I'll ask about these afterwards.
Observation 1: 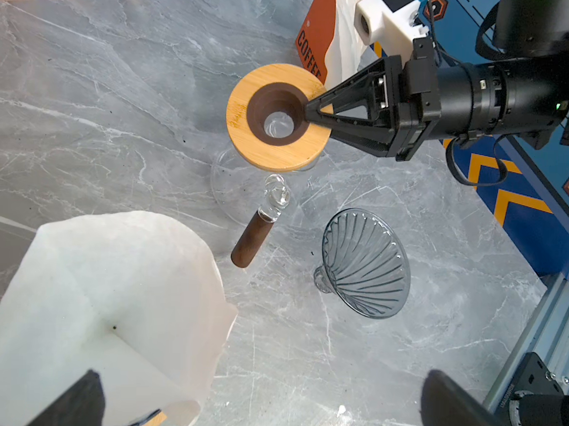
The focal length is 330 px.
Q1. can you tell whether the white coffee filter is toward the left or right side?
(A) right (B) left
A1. B

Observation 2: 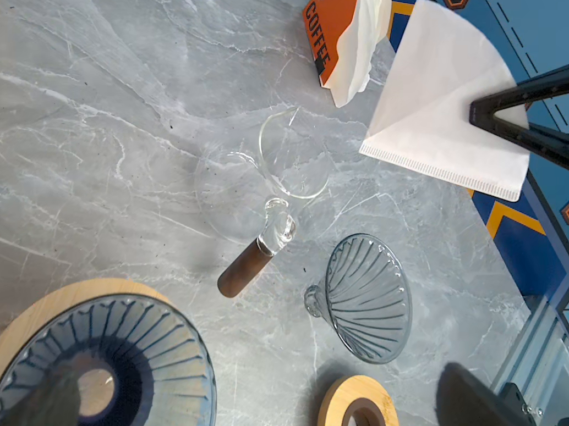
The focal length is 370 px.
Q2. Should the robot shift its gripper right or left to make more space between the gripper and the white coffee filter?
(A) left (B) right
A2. A

